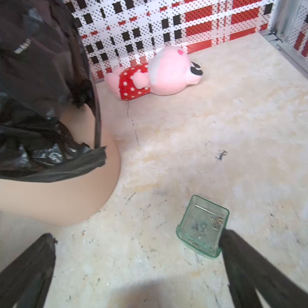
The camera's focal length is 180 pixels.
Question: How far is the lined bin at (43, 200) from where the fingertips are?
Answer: I'd put it at 18.8cm.

